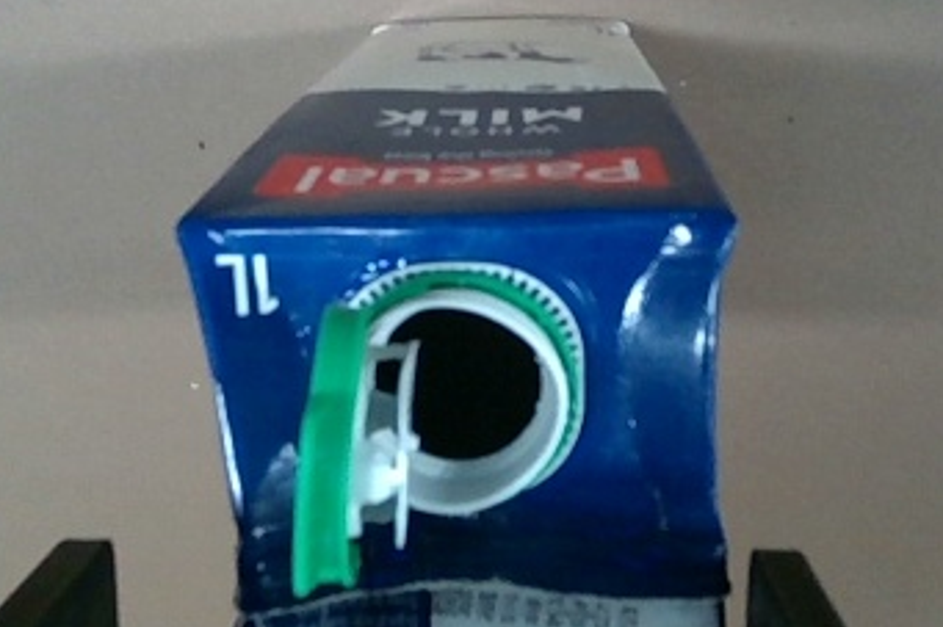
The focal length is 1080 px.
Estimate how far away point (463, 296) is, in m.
0.130
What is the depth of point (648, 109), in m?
0.192
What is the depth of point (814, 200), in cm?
32.9
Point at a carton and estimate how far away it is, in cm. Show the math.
Position in the image: (463, 247)
Edges: (214, 379), (717, 379)
Apparent size = 717 - 214 = 503 px
Actual size ≈ 6.5 cm
Distance from the camera = focal length × actual size / apparent size = 1080 × 6.5 / 503 = 14.0 cm
